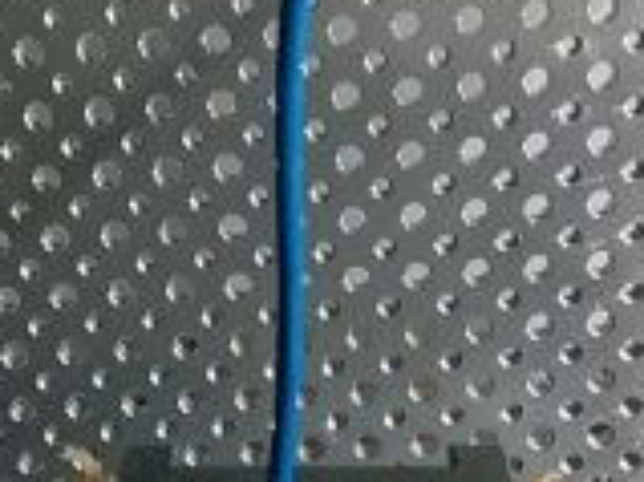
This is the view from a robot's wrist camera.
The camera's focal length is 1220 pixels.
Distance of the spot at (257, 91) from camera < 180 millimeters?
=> No
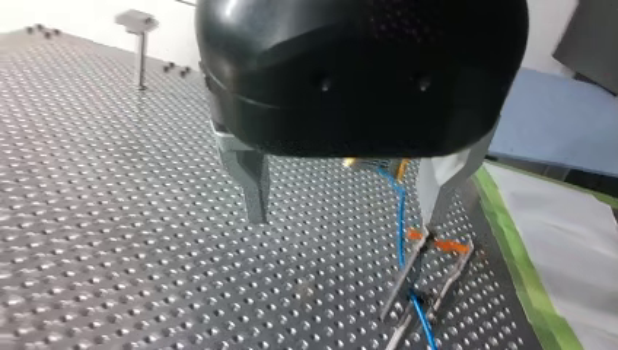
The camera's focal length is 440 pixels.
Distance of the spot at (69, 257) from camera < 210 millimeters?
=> No
